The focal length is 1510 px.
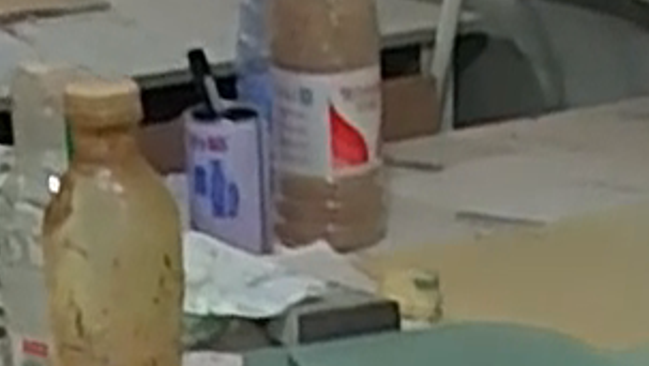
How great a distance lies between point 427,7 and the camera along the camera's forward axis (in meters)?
2.123

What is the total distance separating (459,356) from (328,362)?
8.1 cm

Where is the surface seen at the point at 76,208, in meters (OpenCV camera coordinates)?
(-0.130, 0.013, 0.786)

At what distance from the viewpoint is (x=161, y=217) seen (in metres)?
0.814

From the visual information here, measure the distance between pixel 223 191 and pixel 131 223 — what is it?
0.423 metres

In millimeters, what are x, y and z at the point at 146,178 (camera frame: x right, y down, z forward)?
(-98, -2, 832)

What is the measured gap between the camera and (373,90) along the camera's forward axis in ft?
3.940

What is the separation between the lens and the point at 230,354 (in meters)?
0.960

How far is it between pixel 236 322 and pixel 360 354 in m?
0.087

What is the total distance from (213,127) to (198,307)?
0.274m

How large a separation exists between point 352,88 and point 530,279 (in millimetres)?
226

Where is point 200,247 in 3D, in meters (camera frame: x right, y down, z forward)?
(-0.084, 0.044, 1.023)

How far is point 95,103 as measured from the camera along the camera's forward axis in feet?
2.528

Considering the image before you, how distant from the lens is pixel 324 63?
1.177 metres

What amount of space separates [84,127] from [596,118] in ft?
2.921

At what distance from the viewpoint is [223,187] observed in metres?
1.202

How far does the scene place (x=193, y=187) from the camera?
3.944 feet

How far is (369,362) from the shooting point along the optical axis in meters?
0.905
